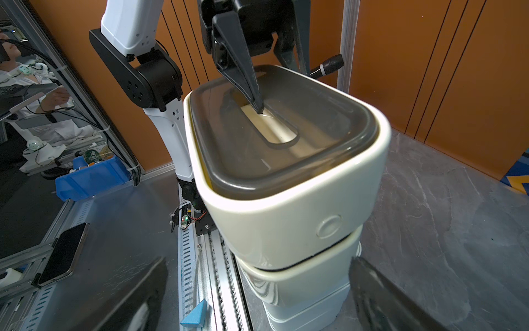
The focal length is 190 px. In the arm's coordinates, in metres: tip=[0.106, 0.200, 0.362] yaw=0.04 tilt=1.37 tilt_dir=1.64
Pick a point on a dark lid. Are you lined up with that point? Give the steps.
Dark lid: pixel (259, 156)
Going straight down, the gripper lands: below the image
Gap right in the image ≈ 0.007 m
Gap up in the image ≈ 0.038 m
Image right, in the arm's axes = (cos(yaw), sin(yaw)) = (cos(0.04), sin(0.04)) = (0.999, 0.040)
Image up, in the arm's axes = (-sin(yaw), cos(yaw)) = (-0.040, 0.999)
Move = gap right × image right + gap up × image up = 0.007 × (0.999, 0.040) + 0.038 × (-0.040, 0.999) = (0.005, 0.038) m
Target = tip + move = (0.106, 0.200) + (0.005, 0.038) = (0.111, 0.238) m
Length of the move = √(0.005² + 0.038²) = 0.038 m
Lined up (within 0.02 m)? 0.038 ≥ 0.02, so no
